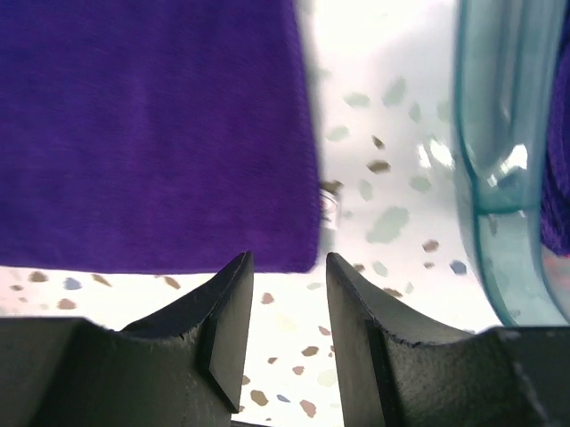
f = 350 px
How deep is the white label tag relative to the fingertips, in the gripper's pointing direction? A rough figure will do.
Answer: 5 cm ahead.
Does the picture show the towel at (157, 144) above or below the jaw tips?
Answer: In the picture, the towel at (157, 144) is above the jaw tips.
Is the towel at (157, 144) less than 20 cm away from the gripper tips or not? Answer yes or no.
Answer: yes
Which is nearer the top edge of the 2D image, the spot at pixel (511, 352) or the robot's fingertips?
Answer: The robot's fingertips are nearer the top of the 2D image than the spot at pixel (511, 352).
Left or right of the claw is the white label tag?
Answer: Right, I think.
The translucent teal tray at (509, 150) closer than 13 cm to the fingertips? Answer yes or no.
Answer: yes
